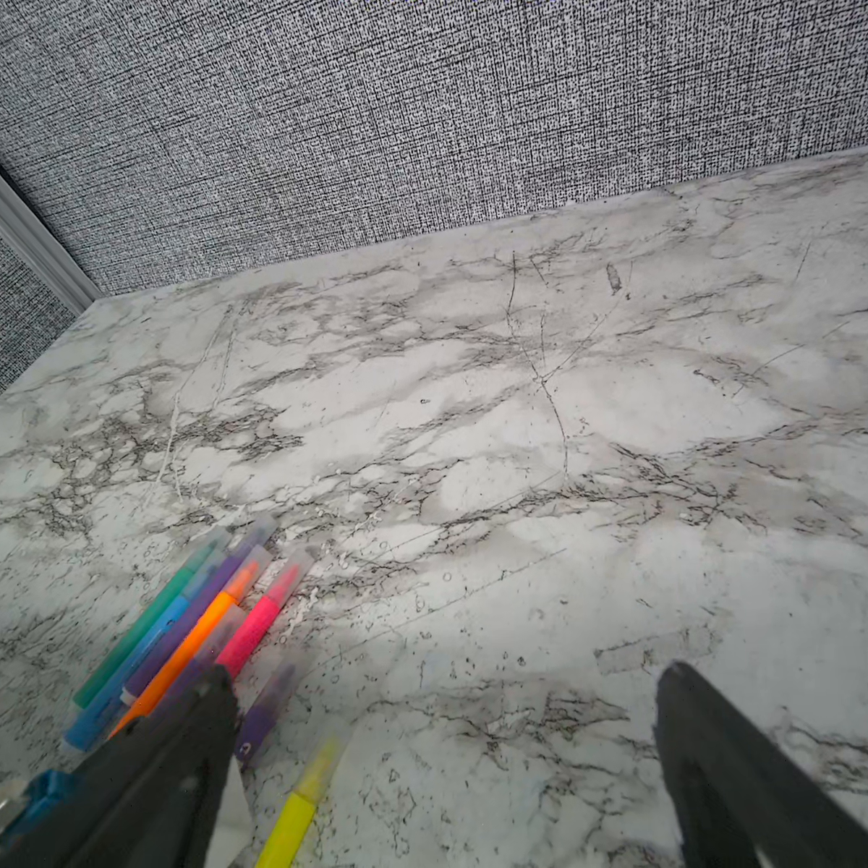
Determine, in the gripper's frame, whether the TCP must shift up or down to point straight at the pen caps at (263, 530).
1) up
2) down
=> 2
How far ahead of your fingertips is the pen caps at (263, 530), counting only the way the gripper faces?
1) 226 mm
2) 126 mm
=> 1
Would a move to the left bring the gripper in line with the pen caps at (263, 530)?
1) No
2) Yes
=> 2
